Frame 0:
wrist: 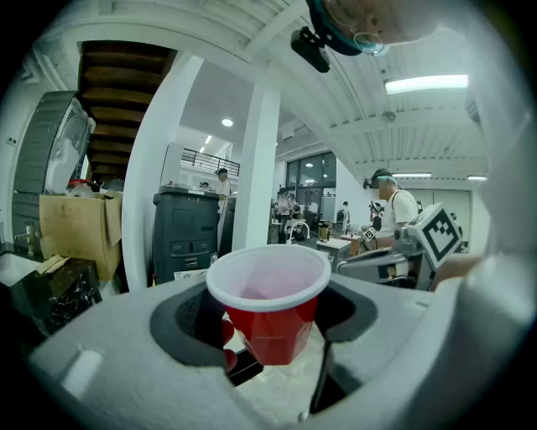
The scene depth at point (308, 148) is 5.7 metres.
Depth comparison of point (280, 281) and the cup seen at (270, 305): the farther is point (280, 281).
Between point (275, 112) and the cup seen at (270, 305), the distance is 1.4 metres.
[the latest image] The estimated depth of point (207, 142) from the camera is 4.8 metres.
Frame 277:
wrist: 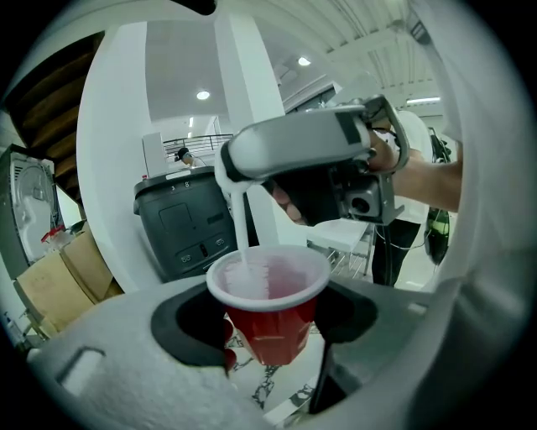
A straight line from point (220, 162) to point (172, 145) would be 5.8 metres long.
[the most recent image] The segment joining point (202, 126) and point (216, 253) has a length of 5.4 metres.
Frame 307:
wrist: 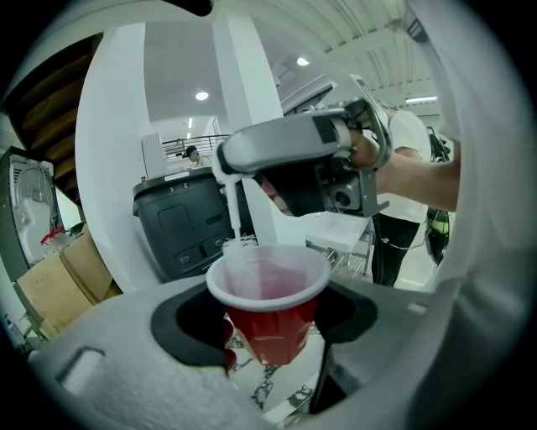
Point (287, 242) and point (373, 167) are 0.6 metres apart.
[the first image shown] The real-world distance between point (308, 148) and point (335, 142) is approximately 3.9 metres.
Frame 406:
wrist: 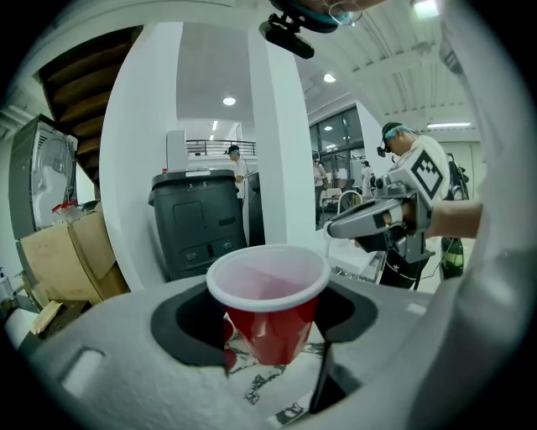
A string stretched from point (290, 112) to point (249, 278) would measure 0.7 metres.
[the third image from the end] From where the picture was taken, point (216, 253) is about 0.8 metres away.
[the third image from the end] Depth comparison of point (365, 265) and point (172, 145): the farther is point (172, 145).
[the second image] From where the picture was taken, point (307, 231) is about 0.8 metres away.
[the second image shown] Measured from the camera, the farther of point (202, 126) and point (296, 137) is point (202, 126).
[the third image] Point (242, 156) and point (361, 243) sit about 1.7 metres from each other.
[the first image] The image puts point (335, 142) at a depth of 2.2 metres.
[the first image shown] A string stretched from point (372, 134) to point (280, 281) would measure 3.2 metres.
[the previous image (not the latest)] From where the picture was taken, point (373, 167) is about 0.1 metres away.
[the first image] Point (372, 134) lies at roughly 1.9 metres from the camera.
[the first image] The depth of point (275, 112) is 1.0 metres.
